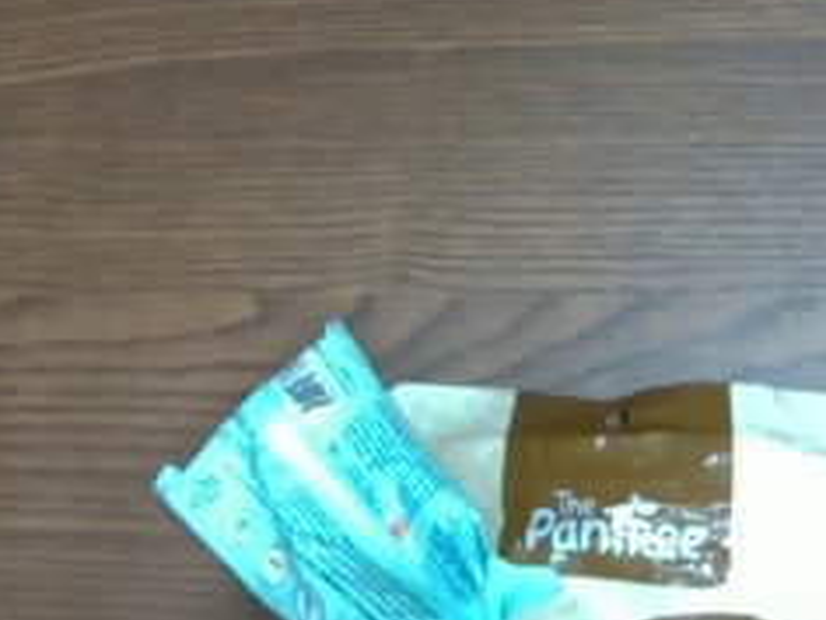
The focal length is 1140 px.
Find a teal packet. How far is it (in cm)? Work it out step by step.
Location: (313, 499)
Edge pixels: (277, 616), (441, 474)
Size in the image = √((441 - 277)² + (616 - 474)²) = 217 px
Actual size ≈ 6.5 cm
Distance = focal length × actual size / size in the image = 1140 × 6.5 / 217 = 34.1 cm
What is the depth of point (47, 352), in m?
0.39
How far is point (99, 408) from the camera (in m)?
0.39
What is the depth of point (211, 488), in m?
0.35
